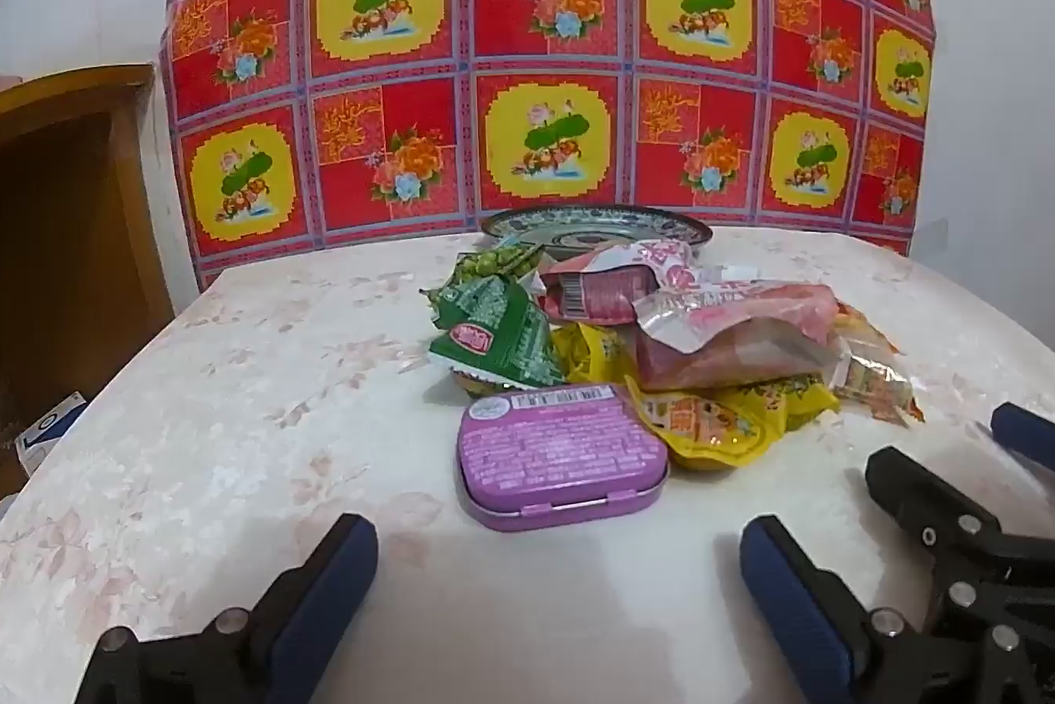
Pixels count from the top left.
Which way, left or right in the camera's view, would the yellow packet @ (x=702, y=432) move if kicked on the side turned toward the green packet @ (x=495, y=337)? Right
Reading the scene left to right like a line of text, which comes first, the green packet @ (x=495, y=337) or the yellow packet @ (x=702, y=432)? The green packet
